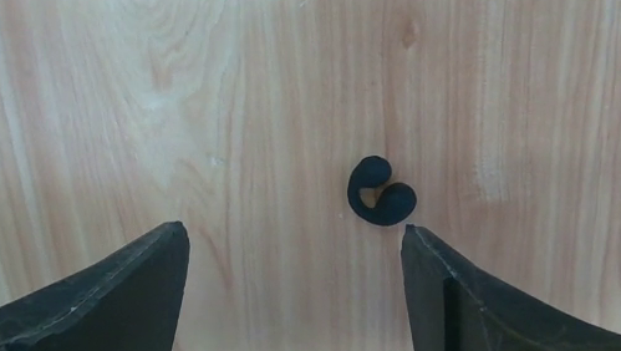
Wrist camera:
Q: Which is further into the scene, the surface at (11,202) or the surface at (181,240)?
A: The surface at (11,202)
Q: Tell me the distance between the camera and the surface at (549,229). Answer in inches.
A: 8.7 inches
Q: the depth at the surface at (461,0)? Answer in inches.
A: 7.6 inches
